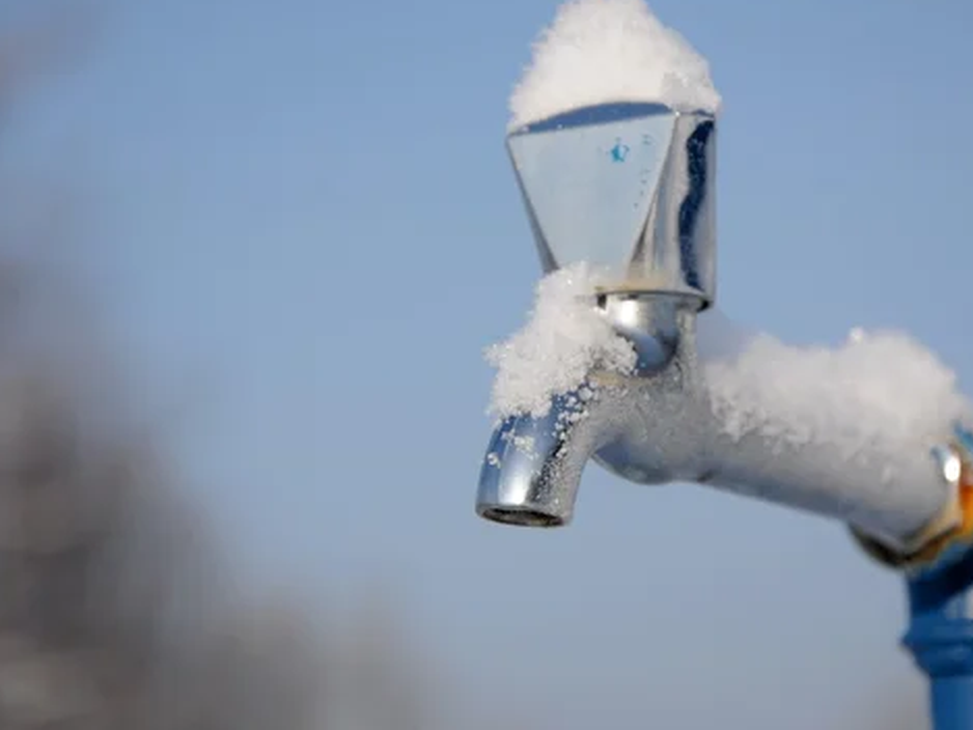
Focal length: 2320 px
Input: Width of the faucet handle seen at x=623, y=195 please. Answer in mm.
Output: 51 millimeters.
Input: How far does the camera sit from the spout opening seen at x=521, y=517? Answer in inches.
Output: 21.6 inches.
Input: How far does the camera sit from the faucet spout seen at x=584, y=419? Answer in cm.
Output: 55.7 centimeters.
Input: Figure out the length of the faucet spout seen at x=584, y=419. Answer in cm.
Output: 7.0 centimeters.
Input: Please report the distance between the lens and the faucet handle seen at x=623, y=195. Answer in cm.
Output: 56.6 centimeters.
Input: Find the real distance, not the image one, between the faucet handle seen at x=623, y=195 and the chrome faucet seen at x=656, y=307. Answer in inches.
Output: 1.2 inches.
